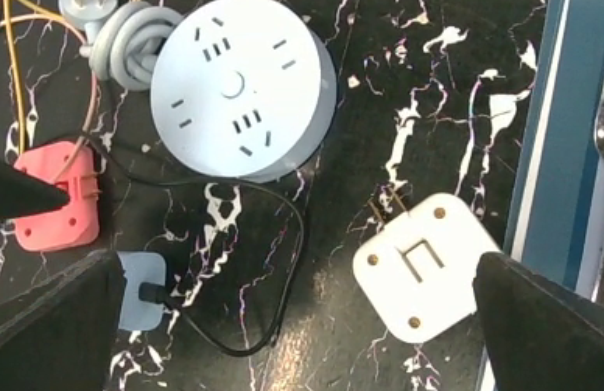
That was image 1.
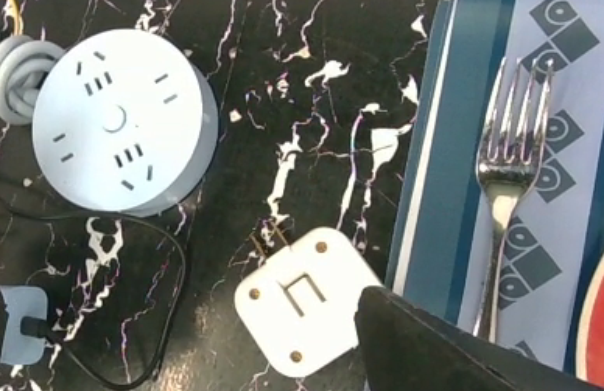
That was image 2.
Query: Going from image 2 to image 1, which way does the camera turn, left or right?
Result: left
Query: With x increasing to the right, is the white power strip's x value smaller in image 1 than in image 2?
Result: no
